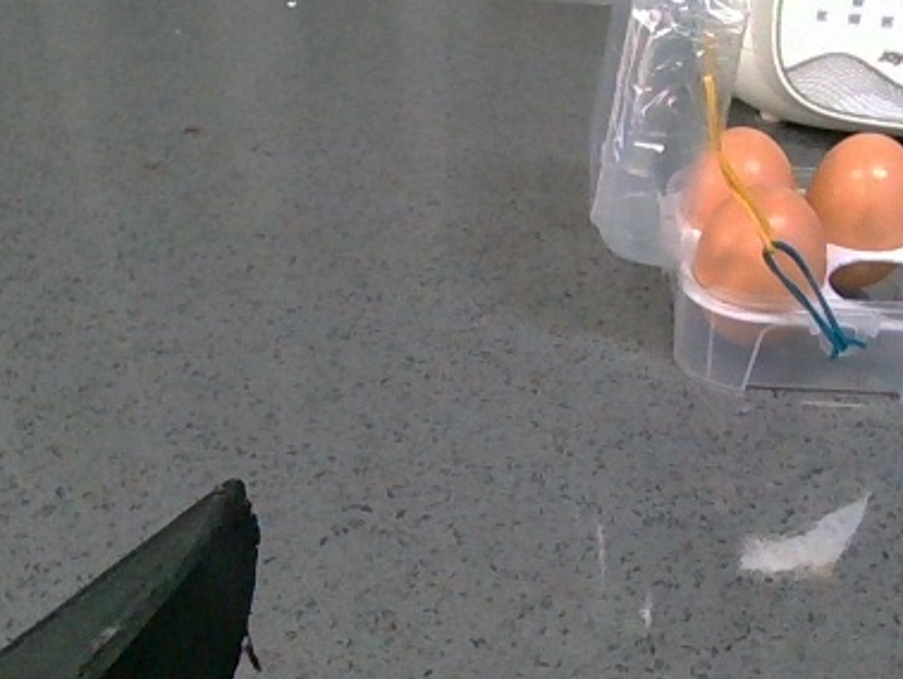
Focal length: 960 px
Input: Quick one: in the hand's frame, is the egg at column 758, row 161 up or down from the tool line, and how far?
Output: 4.9 cm down
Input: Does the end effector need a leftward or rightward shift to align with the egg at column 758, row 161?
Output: right
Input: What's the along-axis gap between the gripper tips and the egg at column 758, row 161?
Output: 23.6 cm
